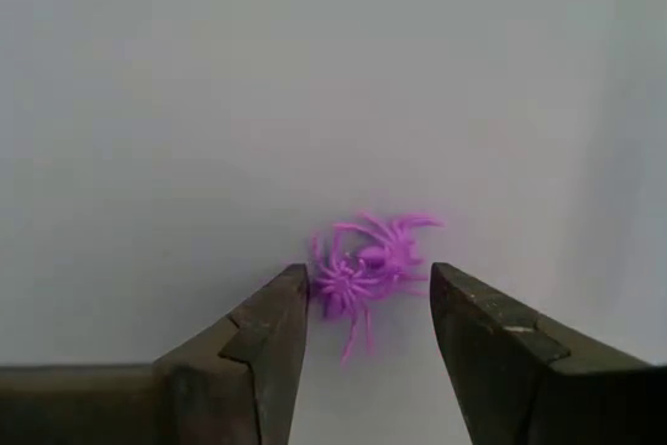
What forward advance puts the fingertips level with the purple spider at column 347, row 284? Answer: 0.5 centimeters ahead.
